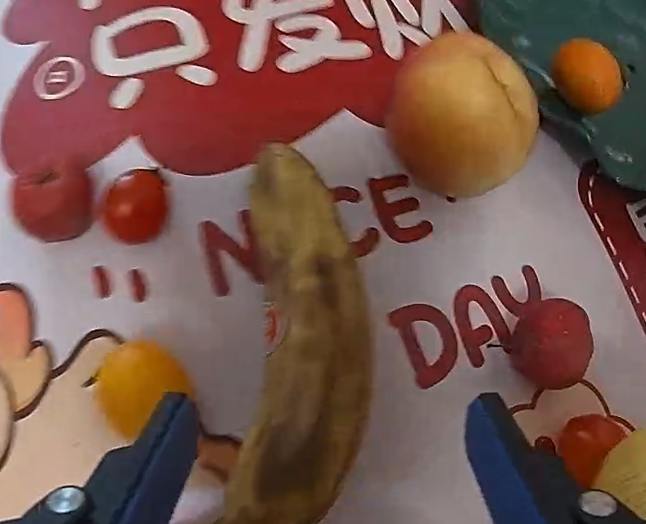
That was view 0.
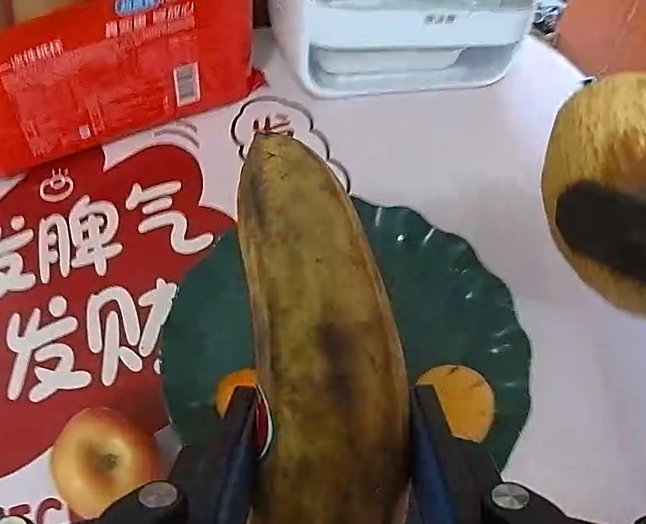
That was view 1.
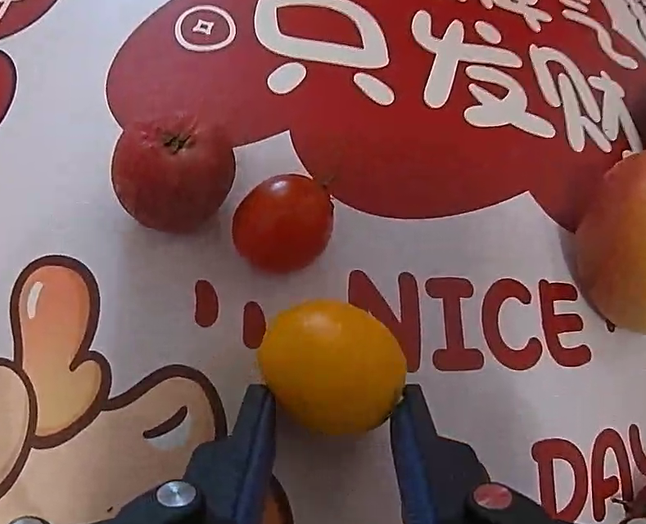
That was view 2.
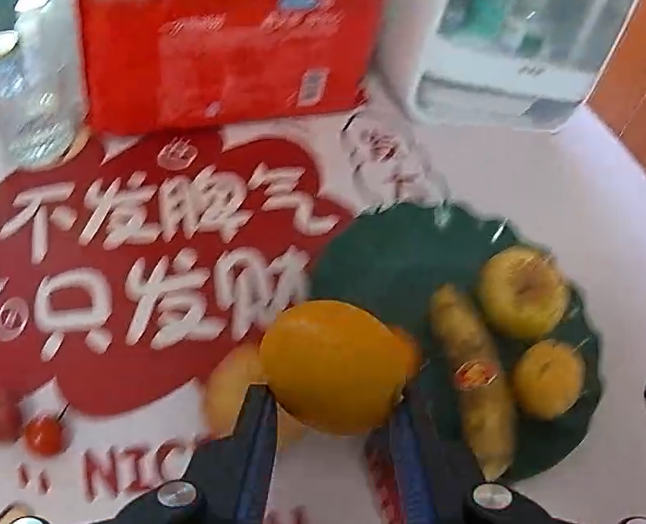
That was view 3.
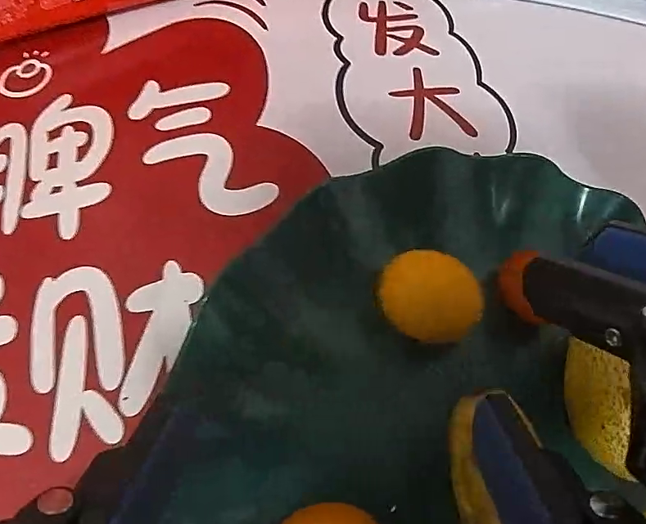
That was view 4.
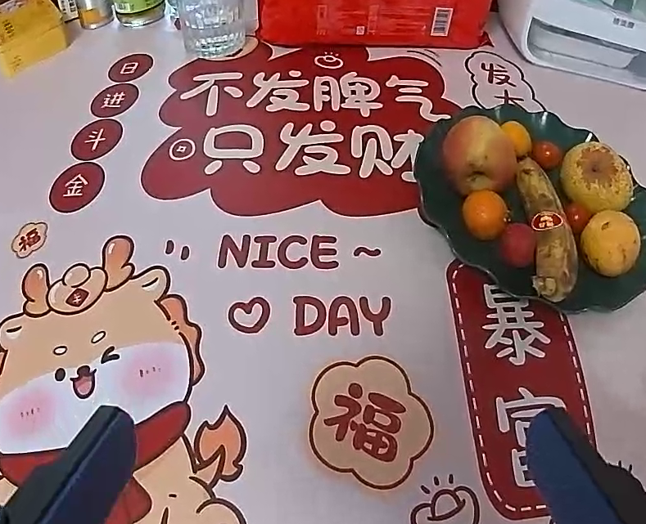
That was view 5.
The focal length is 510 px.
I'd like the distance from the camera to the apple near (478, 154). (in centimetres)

approximately 38.0 cm

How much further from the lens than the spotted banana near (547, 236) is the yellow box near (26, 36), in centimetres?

approximately 16.9 cm

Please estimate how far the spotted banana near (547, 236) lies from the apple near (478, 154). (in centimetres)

approximately 8.4 cm

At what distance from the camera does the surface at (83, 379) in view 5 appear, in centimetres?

approximately 31.9 cm

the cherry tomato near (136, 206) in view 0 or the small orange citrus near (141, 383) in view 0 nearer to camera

the small orange citrus

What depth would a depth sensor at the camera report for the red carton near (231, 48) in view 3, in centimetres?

approximately 40.6 cm

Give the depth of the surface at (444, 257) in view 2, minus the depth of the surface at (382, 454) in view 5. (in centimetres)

-13.6 cm

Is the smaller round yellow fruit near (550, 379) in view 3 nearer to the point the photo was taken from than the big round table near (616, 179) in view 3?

yep

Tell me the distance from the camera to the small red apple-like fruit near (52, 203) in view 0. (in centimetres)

approximately 16.3 cm

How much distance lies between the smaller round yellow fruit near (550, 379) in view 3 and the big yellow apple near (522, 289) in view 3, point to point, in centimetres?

approximately 7.2 cm

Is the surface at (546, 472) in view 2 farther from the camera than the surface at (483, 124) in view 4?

nope

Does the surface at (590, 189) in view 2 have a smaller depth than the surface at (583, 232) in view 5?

yep

